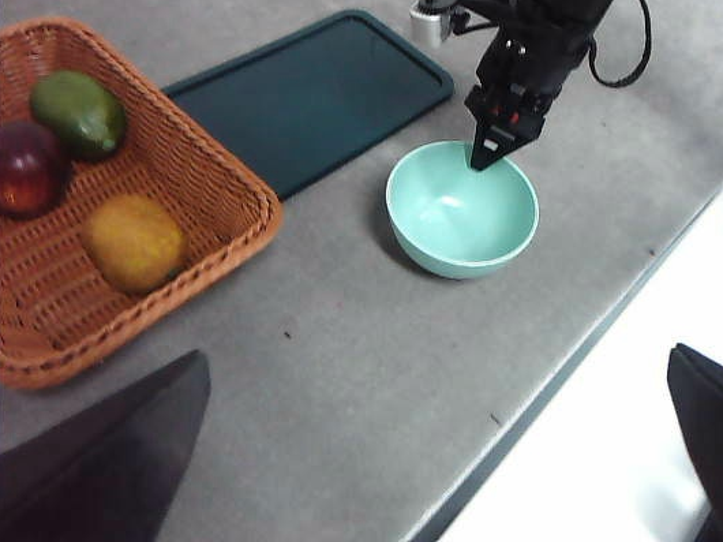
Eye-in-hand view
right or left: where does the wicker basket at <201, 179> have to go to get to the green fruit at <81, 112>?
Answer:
left
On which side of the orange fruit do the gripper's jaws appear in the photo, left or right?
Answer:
right
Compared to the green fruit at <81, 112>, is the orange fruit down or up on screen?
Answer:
down
